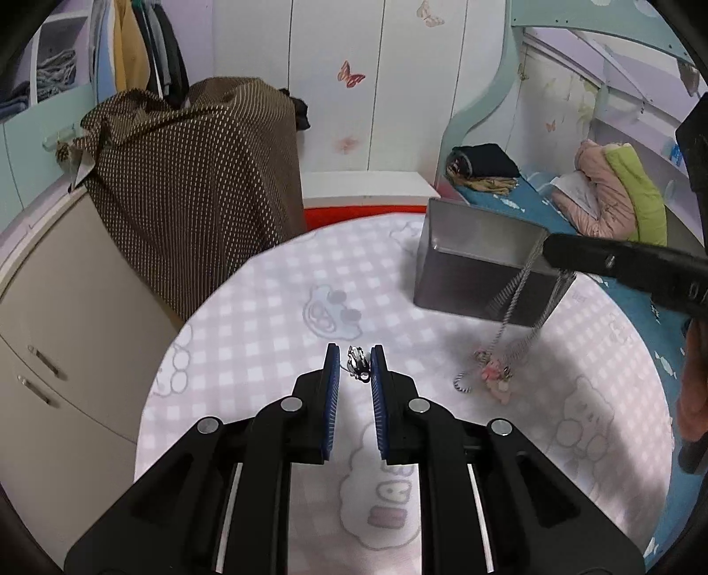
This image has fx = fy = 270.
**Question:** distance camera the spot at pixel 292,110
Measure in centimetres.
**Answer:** Approx. 72.8 centimetres

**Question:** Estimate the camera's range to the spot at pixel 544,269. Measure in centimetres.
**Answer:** Approx. 18.8 centimetres

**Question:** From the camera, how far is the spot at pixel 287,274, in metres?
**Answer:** Approx. 0.268 metres

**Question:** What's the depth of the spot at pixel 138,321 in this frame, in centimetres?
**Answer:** Approx. 64.4 centimetres

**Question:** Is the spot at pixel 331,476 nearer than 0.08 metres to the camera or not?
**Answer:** No

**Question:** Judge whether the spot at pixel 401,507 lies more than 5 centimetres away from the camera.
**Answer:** Yes

